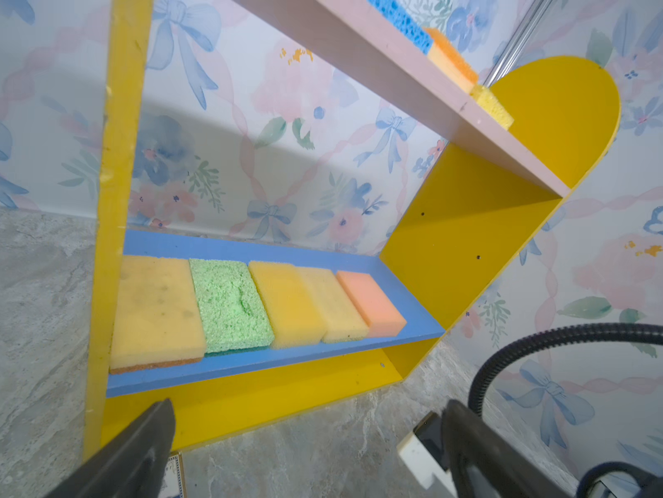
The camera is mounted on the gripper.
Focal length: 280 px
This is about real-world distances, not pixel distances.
point column 575, row 353 → point column 437, row 272 length: 16.6 inches
point column 542, row 195 → point column 438, row 215 length: 6.0 inches
point column 463, row 319 → point column 541, row 454 length: 12.9 inches
point column 541, row 454 observed depth: 23.9 inches
range delta point column 542, row 195 minus point column 511, row 477: 14.1 inches
depth to point column 463, row 319: 34.0 inches
sensor-to-point column 438, row 215 distance: 21.1 inches
